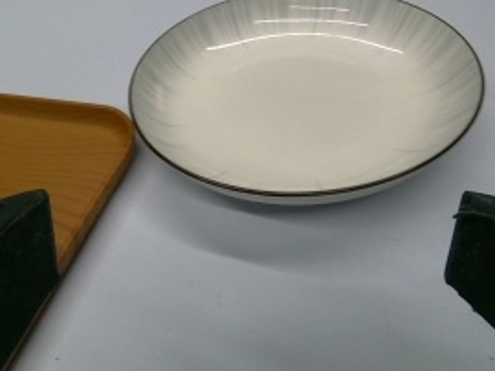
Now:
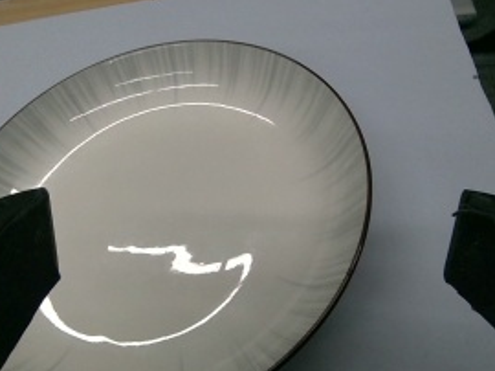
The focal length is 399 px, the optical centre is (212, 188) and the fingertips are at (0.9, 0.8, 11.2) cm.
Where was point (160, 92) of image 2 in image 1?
[303, 22]
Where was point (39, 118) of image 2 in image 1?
[206, 24]
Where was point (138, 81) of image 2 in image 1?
[285, 11]
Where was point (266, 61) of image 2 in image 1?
[399, 8]
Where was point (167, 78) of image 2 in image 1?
[310, 10]
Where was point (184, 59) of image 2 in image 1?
out of view
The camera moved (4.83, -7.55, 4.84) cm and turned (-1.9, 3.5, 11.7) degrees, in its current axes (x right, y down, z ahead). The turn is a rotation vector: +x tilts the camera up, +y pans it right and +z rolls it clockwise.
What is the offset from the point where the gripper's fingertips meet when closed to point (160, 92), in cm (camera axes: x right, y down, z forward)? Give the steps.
In image 1: (303, 22)
Lens distortion: small
Corrected for the turn = (303, 22) rotated by (1.9, -3.5, -11.7) degrees = (242, -5)
Shift in y = -5 - 92 = -97 px
Pixels from centre = -5 - 188 = -193 px
Depth = (focal length * move down - pixels from centre * move ahead) / shift = (399 * (-7.55) - (-193) * 4.84) / (-97) = (-3012.45 - (-934.12)) / (-97) = -2078.33 / (-97) = 21.4 cm
Right of the camera = (x - centre x) * depth / focal length = (160 - 212) * 21.4 / 399 = -2.8 cm
Down from the camera = (y - centre y) * depth / focal length = (92 - 188) * 21.4 / 399 = -5.1 cm
From the fingertips = (right, down, depth) - fingertips = (-2.8, -5.1, 21.4) - (0.9, 0.8, 11.2) = (-3.7, -5.9, 10.2) cm
Between the fingers? no
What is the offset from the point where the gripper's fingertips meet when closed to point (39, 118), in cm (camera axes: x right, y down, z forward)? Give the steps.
In image 1: (206, 24)
Lens distortion: small
Corrected for the turn = (206, 24) rotated by (1.9, -3.5, -11.7) degrees = (146, 15)
Shift in x = 146 - 39 = 107 px
Pixels from centre = 146 - 212 = -66 px
Depth = (focal length * move right - pixels from centre * move ahead) / shift = (399 * 4.83 - (-66) * 4.84) / 107 = (1927.17 - (-319.44)) / 107 = 2246.61 / 107 = 21.0 cm
Right of the camera = (x - centre x) * depth / focal length = (39 - 212) * 21.0 / 399 = -9.1 cm
Down from the camera = (y - centre y) * depth / focal length = (118 - 188) * 21.0 / 399 = -3.7 cm
From the fingertips = (right, down, depth) - fingertips = (-9.1, -3.7, 21.0) - (0.9, 0.8, 11.2) = (-10.0, -4.5, 9.8) cm
Between the fingers? no
